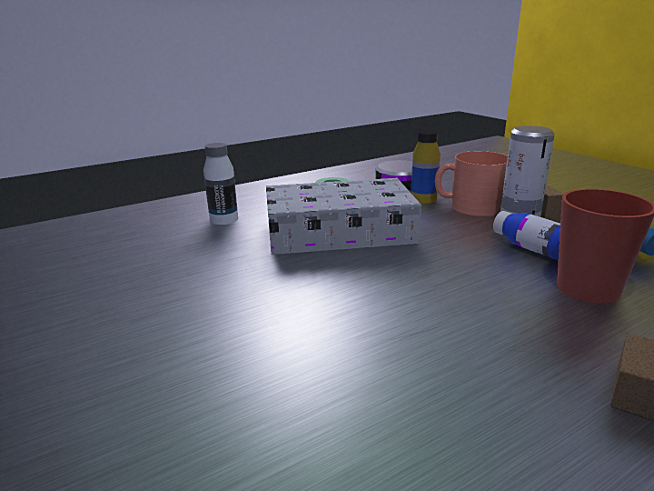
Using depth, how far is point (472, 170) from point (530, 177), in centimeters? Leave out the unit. 8.8
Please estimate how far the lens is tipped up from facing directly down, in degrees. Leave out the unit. 65
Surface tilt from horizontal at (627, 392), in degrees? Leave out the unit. 90
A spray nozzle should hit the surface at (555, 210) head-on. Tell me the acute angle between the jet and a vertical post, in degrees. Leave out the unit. 90
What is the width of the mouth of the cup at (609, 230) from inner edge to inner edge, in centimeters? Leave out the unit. 7.7
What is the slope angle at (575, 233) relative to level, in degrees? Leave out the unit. 84
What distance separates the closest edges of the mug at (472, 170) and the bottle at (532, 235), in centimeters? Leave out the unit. 6.6
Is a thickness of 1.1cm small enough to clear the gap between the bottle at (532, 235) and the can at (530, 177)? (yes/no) yes
